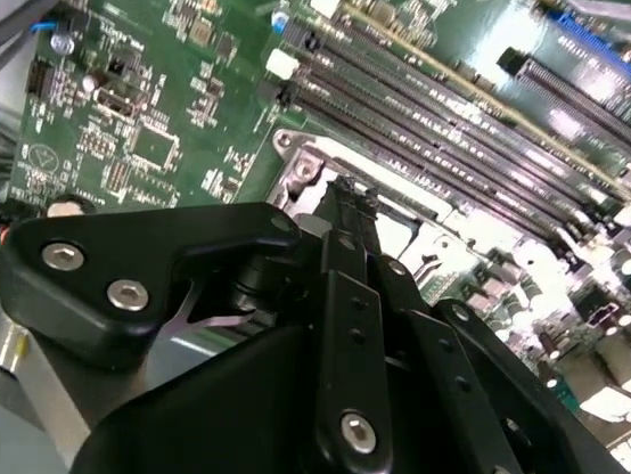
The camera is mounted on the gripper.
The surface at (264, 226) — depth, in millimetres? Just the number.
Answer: 109
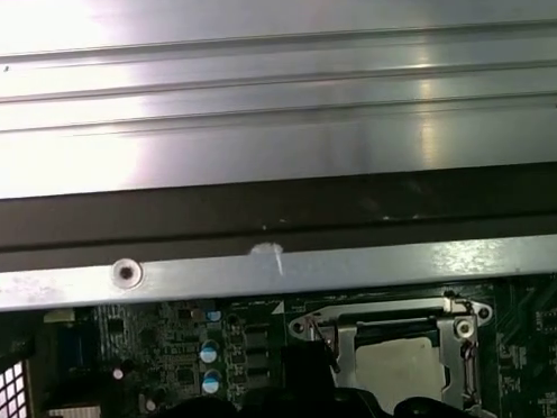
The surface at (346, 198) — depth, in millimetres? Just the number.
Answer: 71
